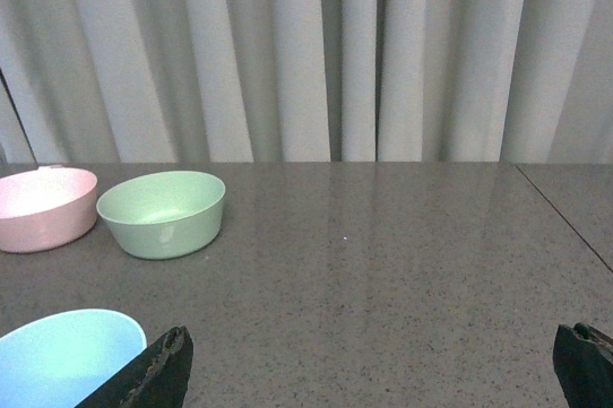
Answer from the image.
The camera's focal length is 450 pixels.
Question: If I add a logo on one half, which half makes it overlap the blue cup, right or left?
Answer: Left

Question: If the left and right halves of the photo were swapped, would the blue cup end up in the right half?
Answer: Yes

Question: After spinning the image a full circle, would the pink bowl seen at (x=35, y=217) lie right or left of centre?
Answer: Left

